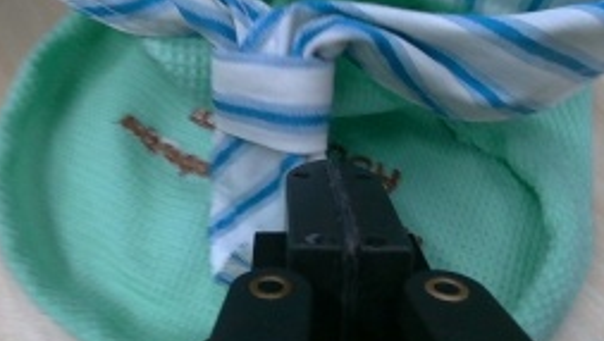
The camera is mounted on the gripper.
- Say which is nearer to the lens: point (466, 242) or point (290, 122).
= point (290, 122)
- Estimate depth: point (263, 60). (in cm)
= 9.3
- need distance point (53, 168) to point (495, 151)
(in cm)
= 13.4
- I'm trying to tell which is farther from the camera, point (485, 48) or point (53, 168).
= point (53, 168)
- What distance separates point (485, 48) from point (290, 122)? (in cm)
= 3.6
